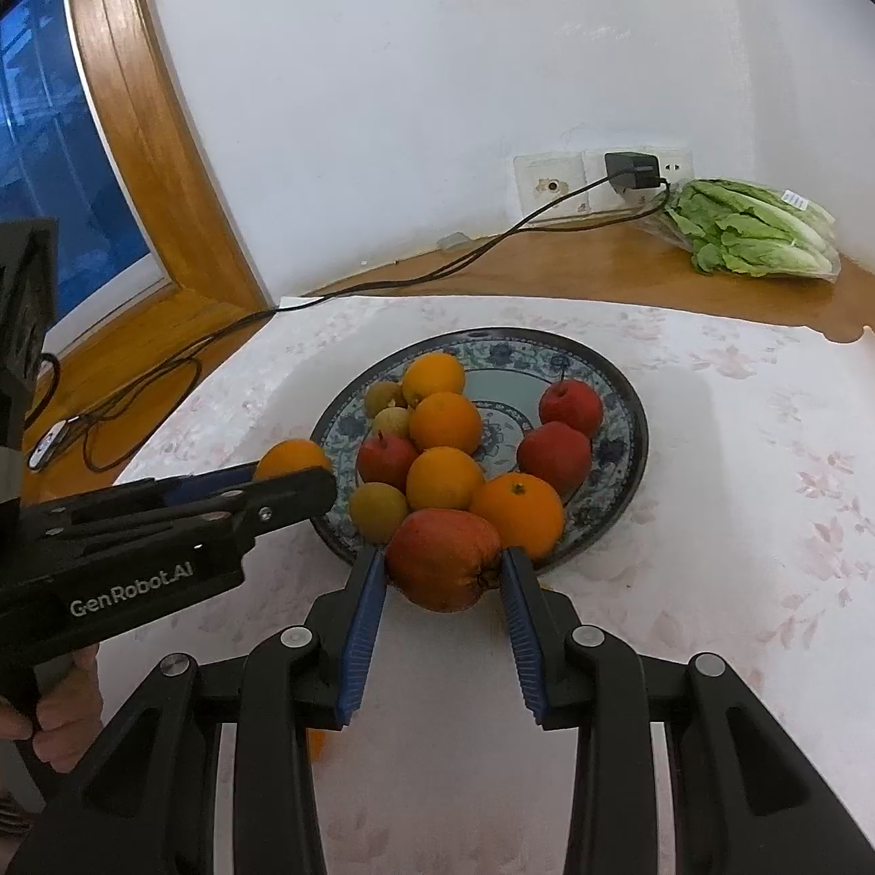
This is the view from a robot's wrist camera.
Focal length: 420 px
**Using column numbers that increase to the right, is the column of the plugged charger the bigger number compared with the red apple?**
yes

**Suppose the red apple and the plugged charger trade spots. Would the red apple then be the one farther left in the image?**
no

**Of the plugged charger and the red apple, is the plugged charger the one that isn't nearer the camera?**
yes

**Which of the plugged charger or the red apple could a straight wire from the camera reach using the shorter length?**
the red apple

